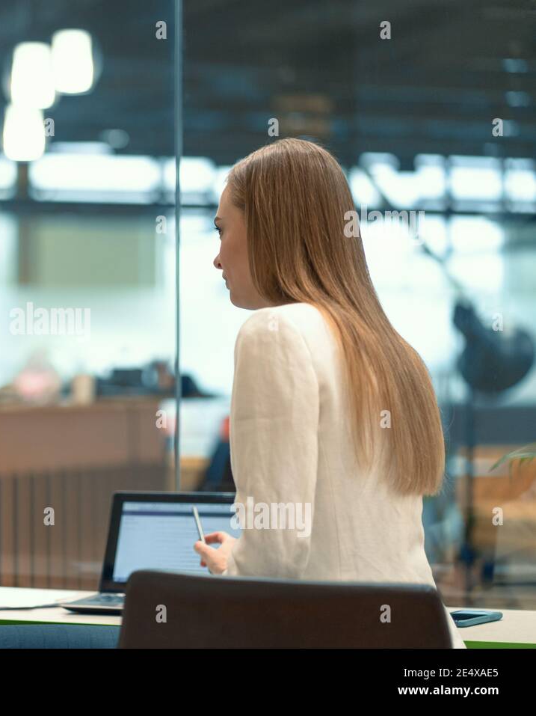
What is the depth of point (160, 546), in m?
4.612
